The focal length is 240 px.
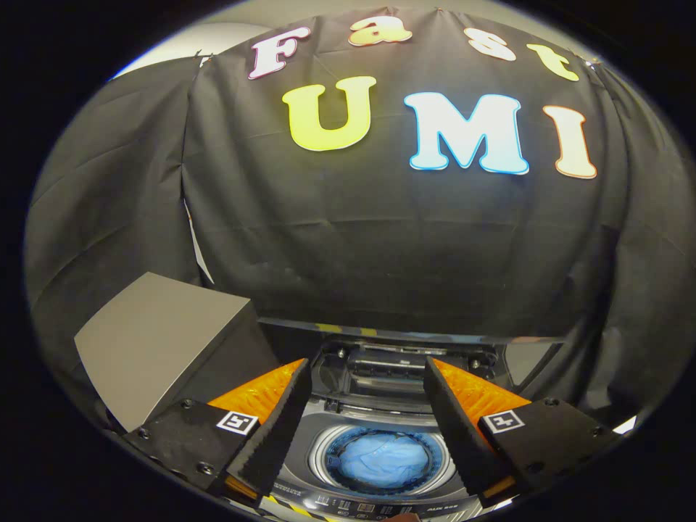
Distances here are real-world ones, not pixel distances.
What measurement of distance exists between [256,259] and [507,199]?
92.8 cm

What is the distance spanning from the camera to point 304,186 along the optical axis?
77.1cm

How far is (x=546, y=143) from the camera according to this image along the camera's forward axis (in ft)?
1.41

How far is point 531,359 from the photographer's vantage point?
0.20 metres

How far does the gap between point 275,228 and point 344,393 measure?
702mm

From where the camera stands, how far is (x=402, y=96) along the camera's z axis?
0.54 metres

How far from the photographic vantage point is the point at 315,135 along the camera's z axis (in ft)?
2.26

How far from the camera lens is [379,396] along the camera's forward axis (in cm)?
30.3

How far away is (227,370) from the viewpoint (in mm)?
252

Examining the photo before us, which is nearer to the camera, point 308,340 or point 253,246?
point 308,340

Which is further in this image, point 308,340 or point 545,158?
point 545,158

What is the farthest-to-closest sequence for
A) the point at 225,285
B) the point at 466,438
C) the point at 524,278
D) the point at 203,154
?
the point at 225,285 > the point at 203,154 > the point at 524,278 > the point at 466,438

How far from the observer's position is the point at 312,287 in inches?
36.32

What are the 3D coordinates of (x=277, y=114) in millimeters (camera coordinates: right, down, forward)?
(-267, -595, 665)

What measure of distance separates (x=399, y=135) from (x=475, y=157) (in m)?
0.24

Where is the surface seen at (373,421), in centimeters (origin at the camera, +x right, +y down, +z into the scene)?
(3.6, 31.6, 31.8)

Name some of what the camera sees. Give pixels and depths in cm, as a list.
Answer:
- top-loading washing machine (366,417): 32.5 cm
- lid (410,335): 23.6 cm

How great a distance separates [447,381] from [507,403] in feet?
0.12
